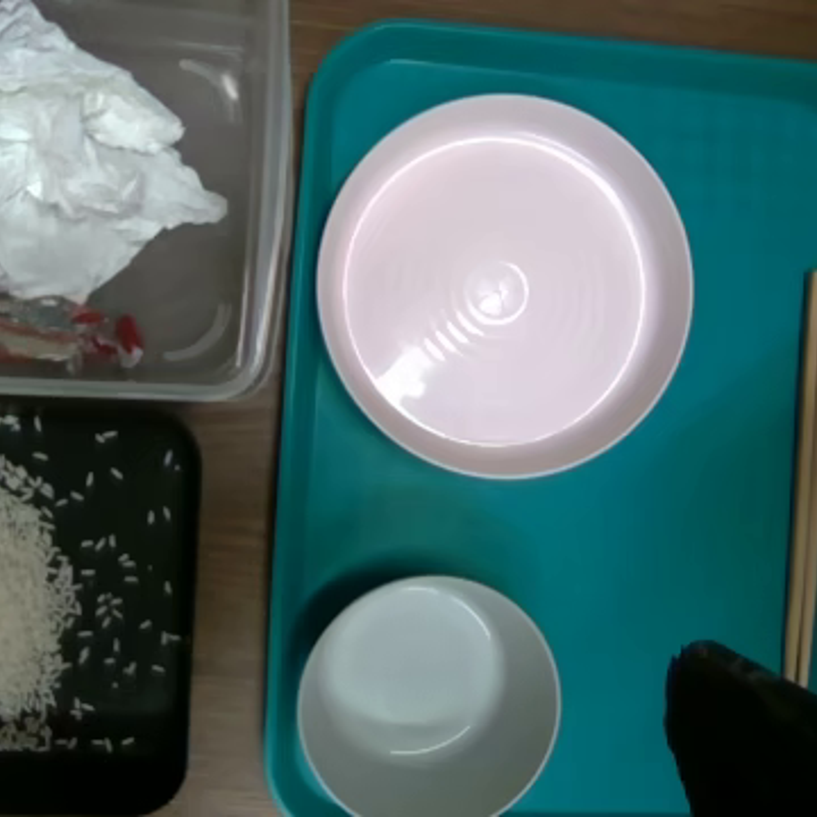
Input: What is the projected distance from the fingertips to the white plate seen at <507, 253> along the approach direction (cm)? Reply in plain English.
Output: In the gripper's forward direction, the gap from the tips to the white plate seen at <507, 253> measures 30.4 centimetres.
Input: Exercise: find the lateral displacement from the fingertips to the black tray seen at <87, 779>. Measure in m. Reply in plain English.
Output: Seen from the wrist camera, the black tray seen at <87, 779> is offset from the fingertips by 0.116 metres to the left.
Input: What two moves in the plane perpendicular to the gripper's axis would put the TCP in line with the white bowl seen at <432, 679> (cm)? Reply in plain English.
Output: The alignment correction needed for the white bowl seen at <432, 679> in the tool frame is 5.8 centimetres to the right and 21.6 centimetres down.
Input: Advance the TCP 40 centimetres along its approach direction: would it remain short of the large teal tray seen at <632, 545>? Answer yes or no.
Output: no
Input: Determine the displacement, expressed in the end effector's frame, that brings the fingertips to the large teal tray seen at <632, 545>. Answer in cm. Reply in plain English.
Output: The hand-frame displacement from the fingertips to the large teal tray seen at <632, 545> is 16.5 centimetres to the right, 16.2 centimetres down and 24.7 centimetres forward.
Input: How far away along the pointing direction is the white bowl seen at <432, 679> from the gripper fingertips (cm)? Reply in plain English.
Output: Along where the gripper points, the separation between its tips and the white bowl seen at <432, 679> is 20.7 centimetres.
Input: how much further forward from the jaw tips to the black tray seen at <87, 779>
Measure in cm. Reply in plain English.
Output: Depth-wise, along the approach, the black tray seen at <87, 779> lies in front of the fingers by 17.6 centimetres.
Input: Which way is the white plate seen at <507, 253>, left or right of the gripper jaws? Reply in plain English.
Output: Relative to my fingers, the white plate seen at <507, 253> is on my right.
